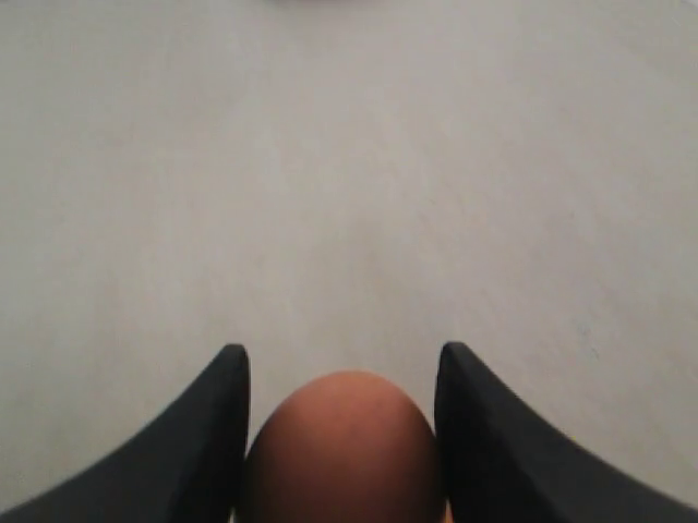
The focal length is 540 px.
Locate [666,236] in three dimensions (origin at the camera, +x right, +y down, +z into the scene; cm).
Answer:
(17.4, -0.1, 29.6)

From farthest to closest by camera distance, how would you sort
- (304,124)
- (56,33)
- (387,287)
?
(56,33), (304,124), (387,287)

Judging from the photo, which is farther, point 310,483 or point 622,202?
point 622,202

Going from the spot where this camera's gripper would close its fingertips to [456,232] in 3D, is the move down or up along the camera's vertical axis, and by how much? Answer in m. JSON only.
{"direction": "up", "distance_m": 0.036}

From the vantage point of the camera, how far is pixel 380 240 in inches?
11.93

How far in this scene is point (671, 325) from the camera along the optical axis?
10.07 inches

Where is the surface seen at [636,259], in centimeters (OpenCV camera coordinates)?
(15.2, 1.1, 28.5)

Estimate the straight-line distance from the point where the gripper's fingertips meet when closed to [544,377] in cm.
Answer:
15.1

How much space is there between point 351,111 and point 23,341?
254 millimetres

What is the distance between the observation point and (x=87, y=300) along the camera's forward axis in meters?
0.281

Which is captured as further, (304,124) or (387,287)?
(304,124)

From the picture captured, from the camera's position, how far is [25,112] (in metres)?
0.413

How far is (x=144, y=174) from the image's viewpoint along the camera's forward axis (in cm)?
35.5

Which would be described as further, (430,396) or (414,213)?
(414,213)

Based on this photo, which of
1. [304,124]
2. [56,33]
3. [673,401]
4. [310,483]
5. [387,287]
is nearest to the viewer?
[310,483]

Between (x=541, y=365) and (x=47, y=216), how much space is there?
29.1 centimetres

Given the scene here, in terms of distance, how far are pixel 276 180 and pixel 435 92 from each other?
151 millimetres

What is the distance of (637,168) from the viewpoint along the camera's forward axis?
0.337 metres

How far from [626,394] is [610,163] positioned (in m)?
0.164

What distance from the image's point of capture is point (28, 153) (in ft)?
1.234

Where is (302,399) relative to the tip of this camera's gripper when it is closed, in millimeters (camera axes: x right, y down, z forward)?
(-7, -4, -27)

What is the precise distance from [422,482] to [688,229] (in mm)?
294

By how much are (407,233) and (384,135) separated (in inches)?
3.87

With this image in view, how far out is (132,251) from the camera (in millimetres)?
305

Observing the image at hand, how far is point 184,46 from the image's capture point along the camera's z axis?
484mm

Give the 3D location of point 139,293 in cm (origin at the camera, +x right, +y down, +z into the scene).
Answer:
(-10.9, 2.8, 28.3)

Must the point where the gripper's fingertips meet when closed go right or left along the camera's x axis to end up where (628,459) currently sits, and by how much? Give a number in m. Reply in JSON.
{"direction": "right", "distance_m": 0.111}
